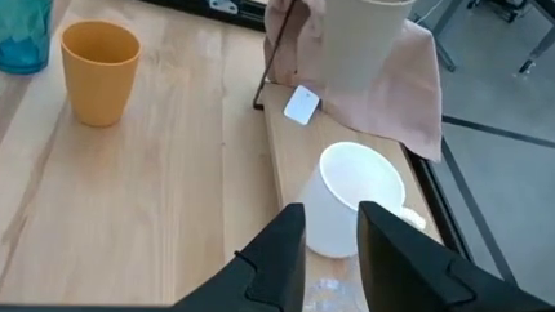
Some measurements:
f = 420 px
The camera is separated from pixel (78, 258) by 381 millimeters.
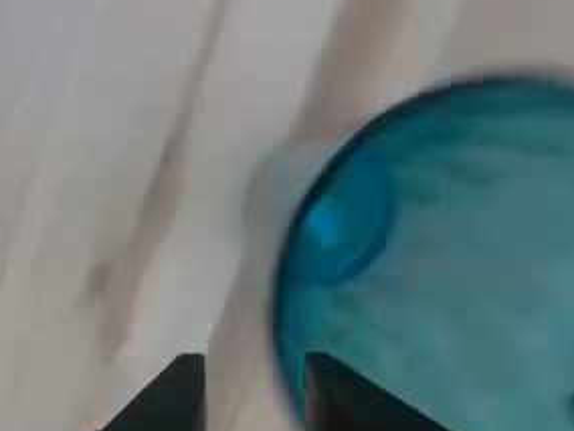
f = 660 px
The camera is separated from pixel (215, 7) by 270 millimeters.
